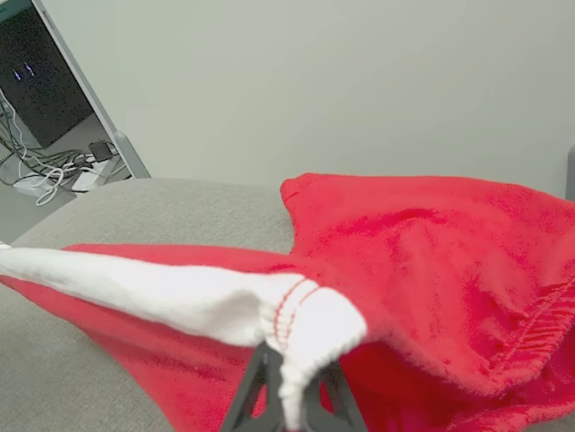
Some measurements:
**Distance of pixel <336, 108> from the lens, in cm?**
About 76.6 centimetres from the camera.

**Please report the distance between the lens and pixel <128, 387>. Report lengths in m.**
It's 0.286 metres away.

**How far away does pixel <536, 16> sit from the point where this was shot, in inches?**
Somewhere near 21.3 inches.

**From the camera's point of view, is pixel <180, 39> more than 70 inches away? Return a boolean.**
false

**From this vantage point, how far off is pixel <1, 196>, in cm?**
Looks like 194.3 centimetres.

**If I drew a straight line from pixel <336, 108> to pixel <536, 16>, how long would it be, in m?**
About 0.294 metres.

